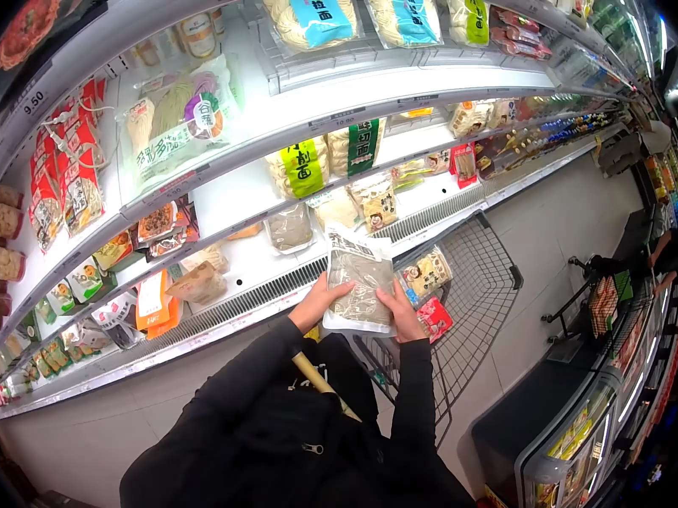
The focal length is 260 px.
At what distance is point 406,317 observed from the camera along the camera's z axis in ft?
1.537

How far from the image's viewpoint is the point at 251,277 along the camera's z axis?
95.2 cm

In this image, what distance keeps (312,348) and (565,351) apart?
1952 mm

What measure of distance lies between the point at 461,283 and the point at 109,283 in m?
1.313

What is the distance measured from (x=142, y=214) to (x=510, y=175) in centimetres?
156.1

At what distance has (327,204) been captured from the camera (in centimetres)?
92.9

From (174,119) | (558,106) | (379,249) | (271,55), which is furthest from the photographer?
(558,106)

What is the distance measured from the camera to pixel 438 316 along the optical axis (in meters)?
1.032

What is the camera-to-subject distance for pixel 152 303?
74.1 centimetres

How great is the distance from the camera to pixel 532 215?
1.325m

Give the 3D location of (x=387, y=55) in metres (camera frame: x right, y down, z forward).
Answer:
(0.088, -0.355, 0.361)

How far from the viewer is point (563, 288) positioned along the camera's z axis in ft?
5.376

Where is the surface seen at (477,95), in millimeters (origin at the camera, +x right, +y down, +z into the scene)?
(308, -352, 438)

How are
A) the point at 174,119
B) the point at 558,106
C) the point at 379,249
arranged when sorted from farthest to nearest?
1. the point at 558,106
2. the point at 379,249
3. the point at 174,119

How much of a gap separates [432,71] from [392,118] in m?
0.247

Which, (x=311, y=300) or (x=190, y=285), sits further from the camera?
(x=190, y=285)

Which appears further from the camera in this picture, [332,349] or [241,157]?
[332,349]

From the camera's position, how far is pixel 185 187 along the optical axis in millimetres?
341

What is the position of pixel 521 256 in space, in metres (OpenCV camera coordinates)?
(1.167, 0.016, 1.370)

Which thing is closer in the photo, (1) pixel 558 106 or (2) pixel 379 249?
(2) pixel 379 249

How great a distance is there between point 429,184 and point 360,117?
32.51 inches

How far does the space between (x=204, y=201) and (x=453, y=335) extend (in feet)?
3.305

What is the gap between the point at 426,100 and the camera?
1.347ft
